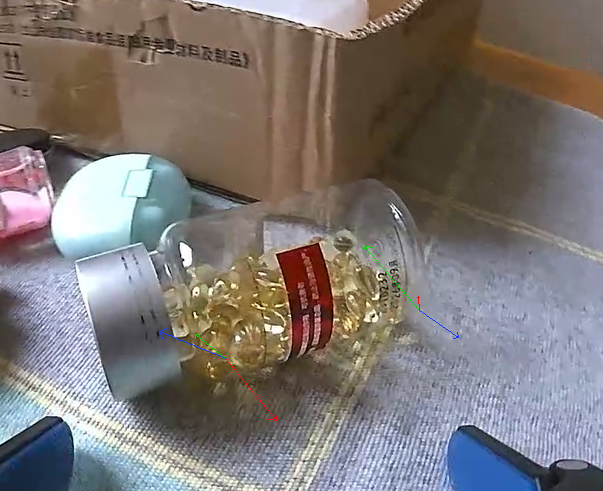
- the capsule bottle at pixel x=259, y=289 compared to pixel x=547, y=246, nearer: the capsule bottle at pixel x=259, y=289
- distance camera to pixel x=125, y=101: 224 mm
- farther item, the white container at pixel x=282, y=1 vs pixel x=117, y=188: the white container at pixel x=282, y=1
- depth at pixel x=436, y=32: 261 mm
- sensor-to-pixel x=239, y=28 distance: 183 mm
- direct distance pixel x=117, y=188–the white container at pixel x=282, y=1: 128 mm
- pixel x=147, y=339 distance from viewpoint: 137 mm
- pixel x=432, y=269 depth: 211 mm
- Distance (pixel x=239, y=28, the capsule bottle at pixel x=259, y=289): 90 mm
